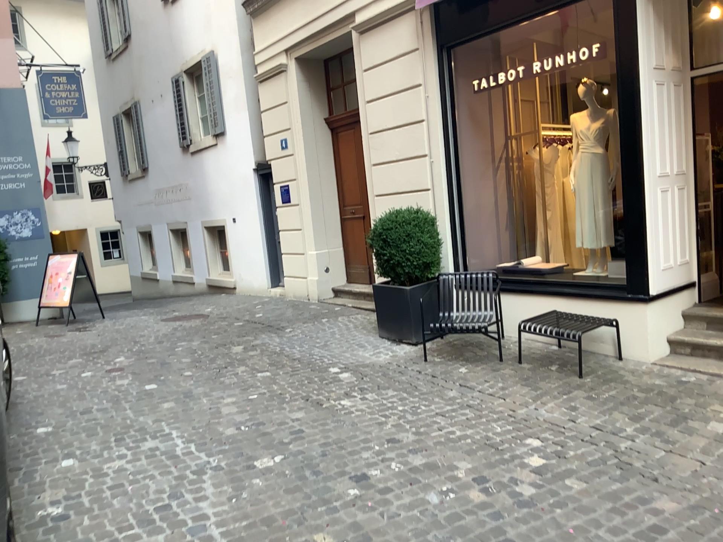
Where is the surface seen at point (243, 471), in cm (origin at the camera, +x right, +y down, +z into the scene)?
(-63, 113, 338)

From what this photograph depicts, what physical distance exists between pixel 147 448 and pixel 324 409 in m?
1.26

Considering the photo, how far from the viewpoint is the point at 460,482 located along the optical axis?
10.4 ft

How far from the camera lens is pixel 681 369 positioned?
469cm

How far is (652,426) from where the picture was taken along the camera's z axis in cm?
385

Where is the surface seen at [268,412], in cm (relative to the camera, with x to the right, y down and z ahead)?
(-63, 102, 435)

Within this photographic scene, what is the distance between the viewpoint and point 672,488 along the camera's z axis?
3.08 meters

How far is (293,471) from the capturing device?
11.0 feet

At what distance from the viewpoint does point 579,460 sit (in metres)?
3.42

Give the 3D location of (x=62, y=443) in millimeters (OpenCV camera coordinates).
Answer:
(-1880, 1103, 3844)

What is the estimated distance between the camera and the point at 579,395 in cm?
445

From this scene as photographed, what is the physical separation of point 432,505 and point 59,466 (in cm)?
217

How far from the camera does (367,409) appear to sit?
14.3 ft

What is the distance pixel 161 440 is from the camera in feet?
12.6
